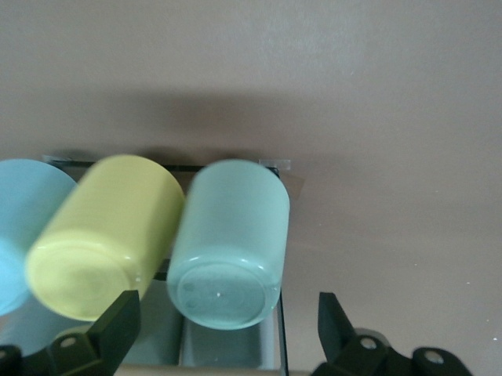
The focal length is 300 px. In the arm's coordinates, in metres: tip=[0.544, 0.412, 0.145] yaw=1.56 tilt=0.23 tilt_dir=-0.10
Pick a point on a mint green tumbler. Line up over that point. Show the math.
Mint green tumbler: pixel (227, 258)
Going straight down, the gripper lands at: (232, 299)
Error right in the picture ≈ -0.001 m
Error up in the picture ≈ 0.032 m
Picture right, in the arm's axes = (cos(yaw), sin(yaw)) = (cos(1.56), sin(1.56)) = (0.011, 1.000)
Picture up, in the arm's axes = (-sin(yaw), cos(yaw)) = (-1.000, 0.011)
Move = error right × picture right + error up × picture up = -0.001 × (0.011, 1.000) + 0.032 × (-1.000, 0.011) = (-0.032, -0.001) m
Goal = tip + move = (0.544, 0.412) + (-0.032, -0.001) = (0.512, 0.411) m
Distance to move = √((-0.032)² + (-0.001)²) = 0.032 m
Lined up before moving (within 0.02 m)? 0.032 ≥ 0.02, so no
